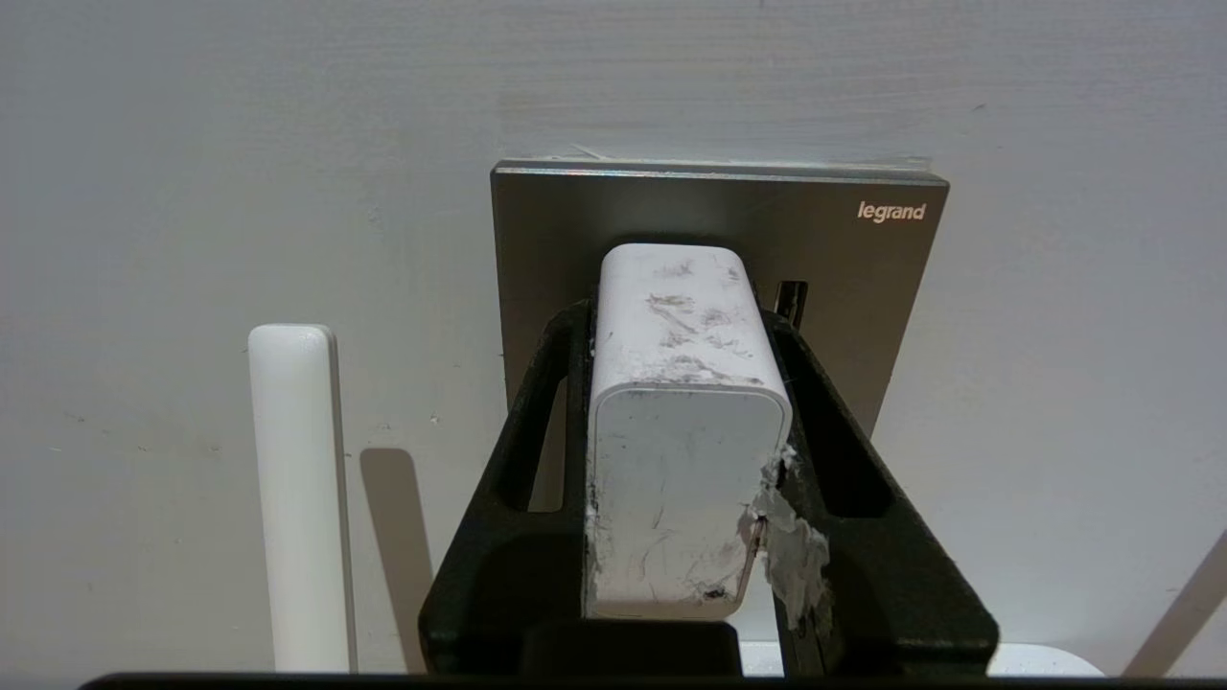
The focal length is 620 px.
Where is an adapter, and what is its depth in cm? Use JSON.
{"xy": [685, 423], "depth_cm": 9.0}
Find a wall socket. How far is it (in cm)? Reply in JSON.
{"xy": [671, 216], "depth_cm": 11.7}
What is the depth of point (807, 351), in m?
0.106
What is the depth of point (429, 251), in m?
0.130
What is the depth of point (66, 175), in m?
0.123
